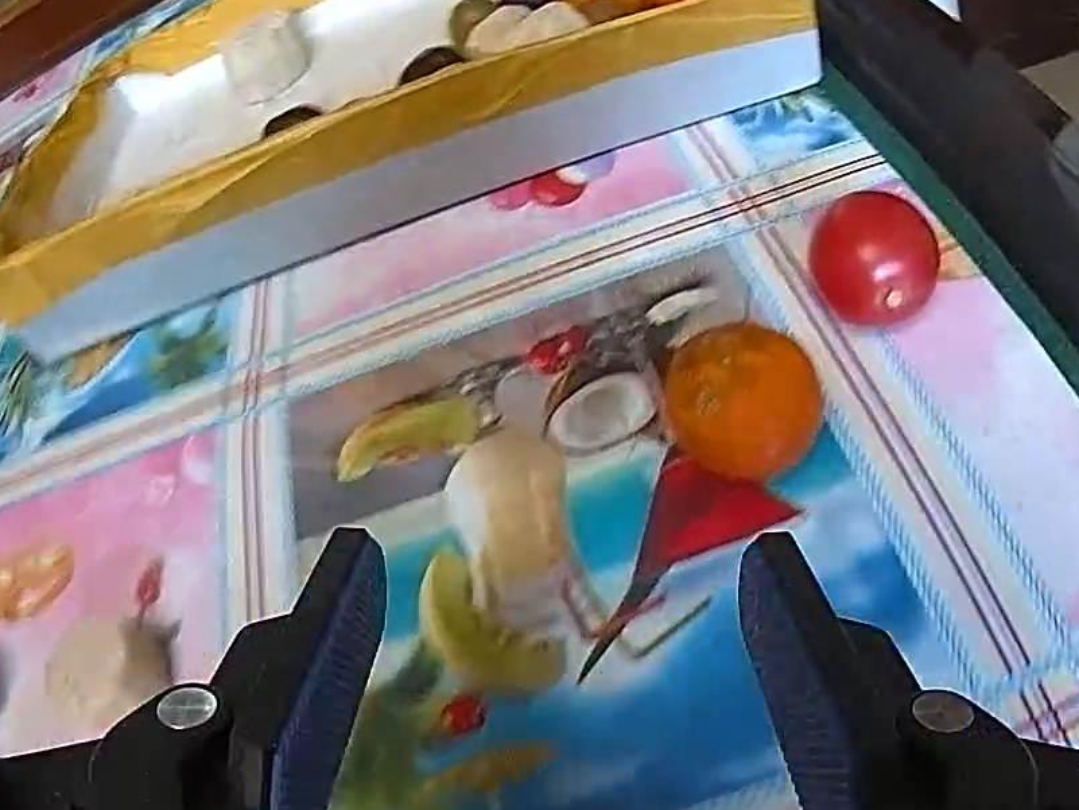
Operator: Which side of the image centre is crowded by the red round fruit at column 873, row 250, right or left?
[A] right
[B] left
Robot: [A]
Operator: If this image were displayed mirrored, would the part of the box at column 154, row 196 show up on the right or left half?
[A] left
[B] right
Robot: [B]
